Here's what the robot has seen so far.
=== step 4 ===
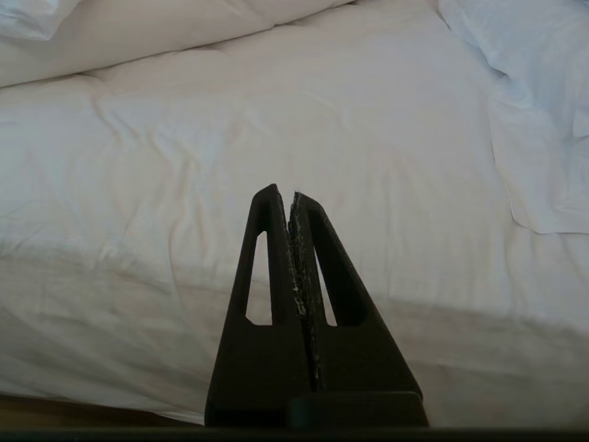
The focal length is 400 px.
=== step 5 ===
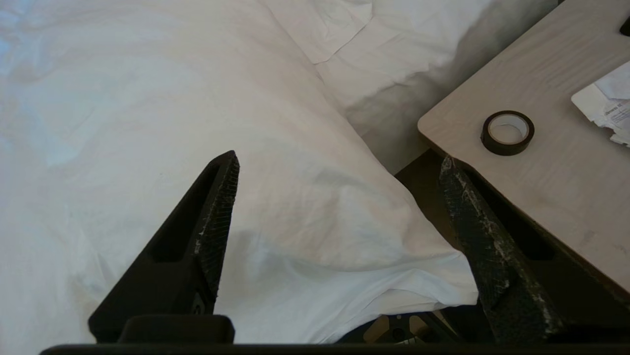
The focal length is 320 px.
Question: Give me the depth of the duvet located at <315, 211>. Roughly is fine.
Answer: 13 inches

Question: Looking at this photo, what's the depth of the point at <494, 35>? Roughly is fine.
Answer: 19 inches

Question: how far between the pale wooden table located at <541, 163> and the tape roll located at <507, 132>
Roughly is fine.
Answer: 2 inches

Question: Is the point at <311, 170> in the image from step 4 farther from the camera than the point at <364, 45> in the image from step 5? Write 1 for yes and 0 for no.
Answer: 0

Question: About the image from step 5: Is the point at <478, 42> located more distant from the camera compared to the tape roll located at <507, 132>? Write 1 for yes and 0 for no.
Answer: 1

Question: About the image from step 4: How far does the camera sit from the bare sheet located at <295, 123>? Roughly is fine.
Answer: 17 inches

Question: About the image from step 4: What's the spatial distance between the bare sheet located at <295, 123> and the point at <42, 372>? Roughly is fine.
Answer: 15 inches

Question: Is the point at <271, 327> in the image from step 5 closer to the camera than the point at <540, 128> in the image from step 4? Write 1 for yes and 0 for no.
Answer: 1

